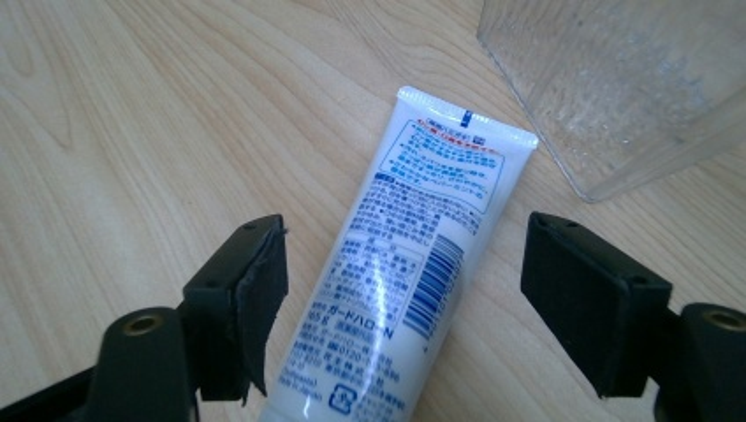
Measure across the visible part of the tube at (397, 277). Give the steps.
True span ~ 4.4 cm
Opposite edges: (333, 250), (458, 303)
Span in pixels = sqrt((458 - 333)**2 + (303 - 250)**2) = 136 px
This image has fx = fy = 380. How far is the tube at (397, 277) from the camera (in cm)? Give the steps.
Distance from the camera = focal length * true span / span in pixels = 380 * 4.4 / 136 = 12.3 cm
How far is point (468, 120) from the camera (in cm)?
16.2
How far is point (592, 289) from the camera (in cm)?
7.3
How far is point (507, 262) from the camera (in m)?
0.147
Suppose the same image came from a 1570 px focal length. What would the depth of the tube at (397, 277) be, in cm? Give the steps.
Distance from the camera = focal length * true span / span in pixels = 1570 * 4.4 / 136 = 50.8 cm
